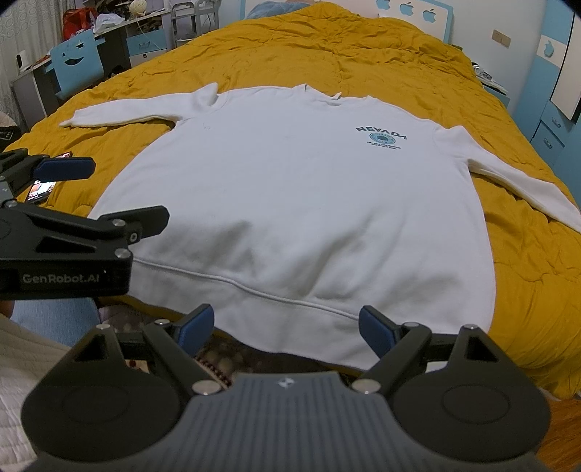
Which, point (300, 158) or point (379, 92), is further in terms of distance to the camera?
point (379, 92)

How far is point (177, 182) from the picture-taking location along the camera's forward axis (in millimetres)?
349

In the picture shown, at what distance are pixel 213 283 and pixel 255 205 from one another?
10.6cm

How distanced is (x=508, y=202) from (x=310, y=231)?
1.523ft

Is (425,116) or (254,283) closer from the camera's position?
(254,283)

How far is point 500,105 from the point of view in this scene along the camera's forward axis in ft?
2.79

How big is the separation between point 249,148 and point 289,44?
3.383ft

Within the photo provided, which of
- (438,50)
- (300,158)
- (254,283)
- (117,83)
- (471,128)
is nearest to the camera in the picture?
(254,283)

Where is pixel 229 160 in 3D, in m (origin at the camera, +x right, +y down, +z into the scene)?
(-0.089, -0.126, 0.384)

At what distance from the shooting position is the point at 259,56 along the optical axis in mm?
857

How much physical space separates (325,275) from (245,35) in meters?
1.34

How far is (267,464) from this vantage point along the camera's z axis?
0.04 m

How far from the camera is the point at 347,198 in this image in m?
0.35

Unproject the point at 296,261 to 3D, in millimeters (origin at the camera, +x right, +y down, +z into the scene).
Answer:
(7, 17, 303)

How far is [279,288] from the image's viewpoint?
0.30 meters

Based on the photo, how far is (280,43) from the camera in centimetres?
104.3

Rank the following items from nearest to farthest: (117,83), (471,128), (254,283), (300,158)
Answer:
1. (254,283)
2. (300,158)
3. (471,128)
4. (117,83)

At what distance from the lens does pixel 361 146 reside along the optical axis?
42.7cm

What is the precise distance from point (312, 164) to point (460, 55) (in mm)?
1651

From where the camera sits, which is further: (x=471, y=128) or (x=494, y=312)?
(x=471, y=128)

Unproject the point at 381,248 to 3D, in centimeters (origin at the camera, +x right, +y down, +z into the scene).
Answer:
(11.3, 0.4, 32.3)

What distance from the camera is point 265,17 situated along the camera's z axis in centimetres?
123.0

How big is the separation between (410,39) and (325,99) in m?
1.11
